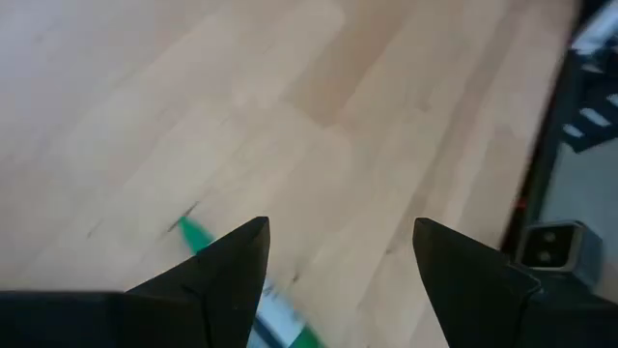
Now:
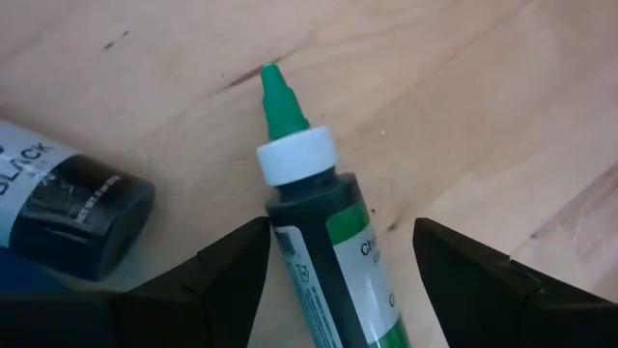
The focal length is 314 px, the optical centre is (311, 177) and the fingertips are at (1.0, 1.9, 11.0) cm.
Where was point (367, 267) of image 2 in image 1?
[270, 300]
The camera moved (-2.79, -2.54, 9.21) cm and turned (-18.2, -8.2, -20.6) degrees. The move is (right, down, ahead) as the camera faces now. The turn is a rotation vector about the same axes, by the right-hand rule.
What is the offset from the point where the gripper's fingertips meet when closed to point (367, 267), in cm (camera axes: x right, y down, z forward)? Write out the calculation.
Same point in image 1: (270, 300)
Lens distortion: small
Corrected for the turn = (270, 300) rotated by (18.2, 8.2, 20.6) degrees = (295, 183)
Disparity in y = 183 - 267 = -84 px
Pixels from centre = 183 - 177 = 6 px
Depth = (focal length · move down - pixels from centre · move ahead) / disparity = (314 · (-2.54) - 6 · 9.21) / (-84) = (-797.56 - 55.26) / (-84) = -852.82 / (-84) = 10.2 cm
Right of the camera = (x - centre x) · depth / focal length = (367 - 311) · 10.2 / 314 = 1.8 cm
Down from the camera = (y - centre y) · depth / focal length = (267 - 177) · 10.2 / 314 = 2.9 cm
From the fingertips = (right, down, depth) - fingertips = (1.8, 2.9, 10.2) - (1.0, 1.9, 11.0) = (0.8, 1.0, -0.8) cm
Between the fingers? yes
